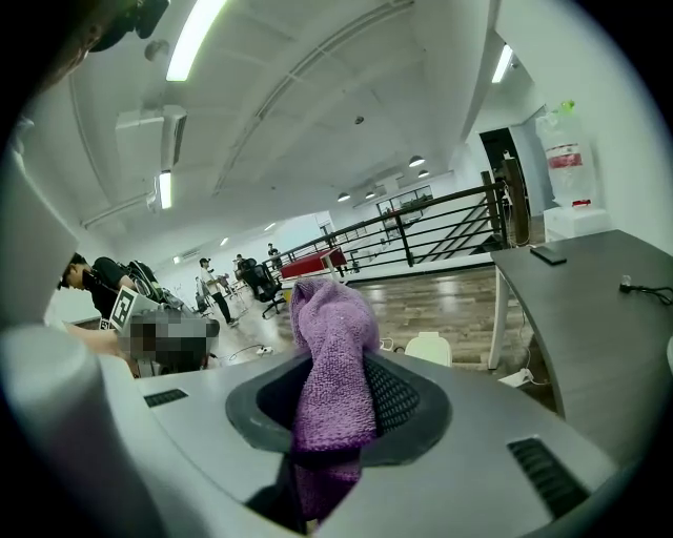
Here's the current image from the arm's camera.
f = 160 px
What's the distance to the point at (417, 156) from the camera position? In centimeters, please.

Its depth is about 400.8 centimeters.

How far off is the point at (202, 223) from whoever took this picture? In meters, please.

Roughly 3.438 meters.

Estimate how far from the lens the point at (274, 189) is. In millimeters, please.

4285 millimeters from the camera.

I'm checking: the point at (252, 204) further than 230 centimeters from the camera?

yes

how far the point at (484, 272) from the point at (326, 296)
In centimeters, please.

They're about 233.0 centimeters apart.

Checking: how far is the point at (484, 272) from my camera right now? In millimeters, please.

It's about 1578 millimeters away.

